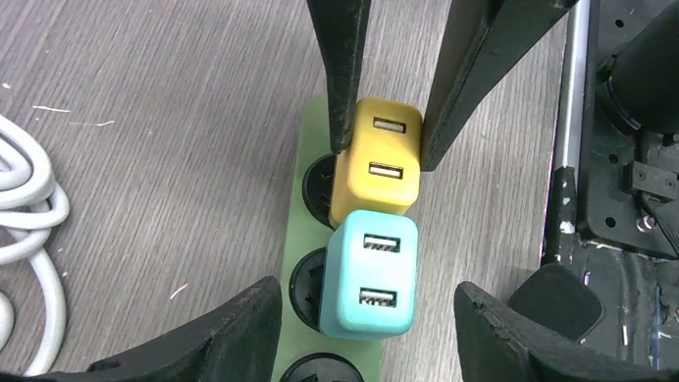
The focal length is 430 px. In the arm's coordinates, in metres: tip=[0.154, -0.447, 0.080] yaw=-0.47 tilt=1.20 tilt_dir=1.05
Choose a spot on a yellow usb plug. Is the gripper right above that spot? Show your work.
Yellow usb plug: pixel (378, 164)
Where the gripper would land: (366, 289)
Error right in the image ≈ 0.002 m
Error up in the image ≈ 0.040 m
Image right, in the arm's axes = (cos(yaw), sin(yaw)) = (cos(-0.47), sin(-0.47)) = (0.892, -0.453)
Image up, in the arm's axes = (-sin(yaw), cos(yaw)) = (0.453, 0.892)
Move = error right × image right + error up × image up = 0.002 × (0.892, -0.453) + 0.040 × (0.453, 0.892) = (0.020, 0.035) m
New position = tip + move = (0.154, -0.447) + (0.020, 0.035) = (0.174, -0.412) m
Distance to move = √(0.020² + 0.035²) = 0.040 m
Lined up (within 0.02 m)? 0.040 ≥ 0.02, so no
